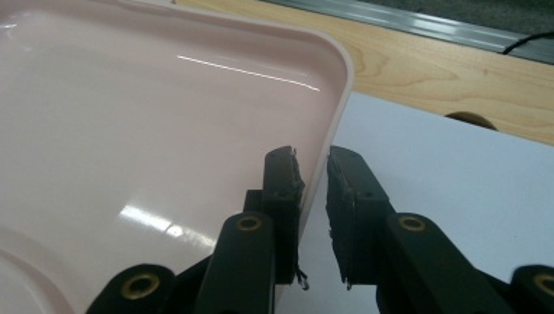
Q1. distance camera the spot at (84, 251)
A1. 5.6 in

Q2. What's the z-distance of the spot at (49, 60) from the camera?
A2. 7.4 in

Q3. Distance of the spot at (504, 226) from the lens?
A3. 7.3 in

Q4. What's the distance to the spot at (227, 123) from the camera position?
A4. 6.4 in

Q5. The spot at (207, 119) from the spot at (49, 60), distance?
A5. 4.3 in

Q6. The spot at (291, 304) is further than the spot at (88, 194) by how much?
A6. 1.1 in

